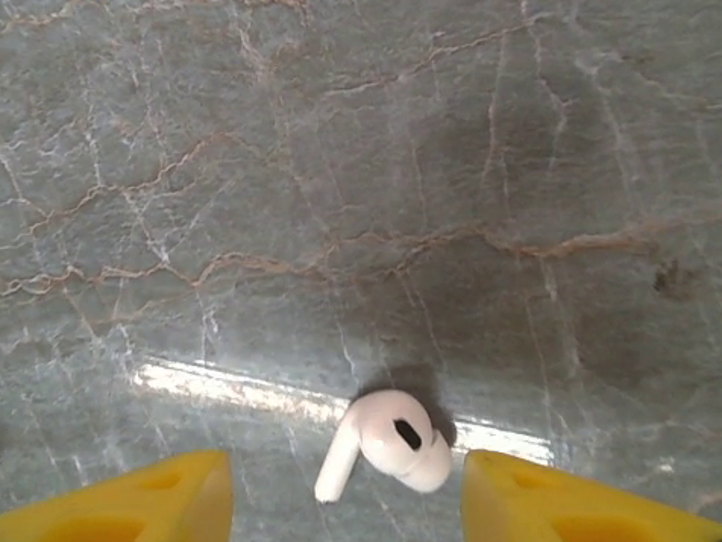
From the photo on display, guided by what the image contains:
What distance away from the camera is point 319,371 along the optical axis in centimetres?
13.0

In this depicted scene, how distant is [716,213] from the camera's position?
0.104m

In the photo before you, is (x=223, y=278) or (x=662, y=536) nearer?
(x=662, y=536)

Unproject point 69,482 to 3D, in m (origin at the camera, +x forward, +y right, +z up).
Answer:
(0.154, -0.077, -0.055)

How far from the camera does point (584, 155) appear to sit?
10.7cm

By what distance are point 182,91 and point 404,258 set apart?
0.058 metres

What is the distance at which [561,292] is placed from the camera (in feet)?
0.373

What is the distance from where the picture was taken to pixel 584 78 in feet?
0.342

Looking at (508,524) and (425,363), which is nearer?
(508,524)

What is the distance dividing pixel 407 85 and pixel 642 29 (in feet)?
0.135

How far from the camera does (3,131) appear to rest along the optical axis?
135 millimetres

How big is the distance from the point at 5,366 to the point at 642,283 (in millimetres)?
151

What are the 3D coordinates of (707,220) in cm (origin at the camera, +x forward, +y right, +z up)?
(10.5, 6.1, 0.9)

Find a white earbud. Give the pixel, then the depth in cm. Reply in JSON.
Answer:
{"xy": [384, 445], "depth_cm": 11.7}

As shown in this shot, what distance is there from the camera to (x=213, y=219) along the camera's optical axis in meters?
0.128

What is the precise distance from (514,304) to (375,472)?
0.049m

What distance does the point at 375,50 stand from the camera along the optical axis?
0.112 m

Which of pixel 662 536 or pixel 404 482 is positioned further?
pixel 404 482
